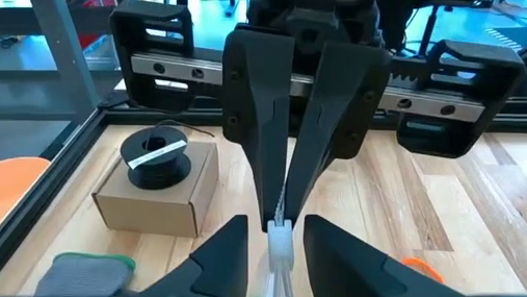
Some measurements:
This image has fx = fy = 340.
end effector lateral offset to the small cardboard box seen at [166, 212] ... Left 3.6 inches.
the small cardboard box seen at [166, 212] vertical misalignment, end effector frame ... Down 3.7 inches.
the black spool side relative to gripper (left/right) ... Left.
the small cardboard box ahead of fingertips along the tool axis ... 8.1 inches.
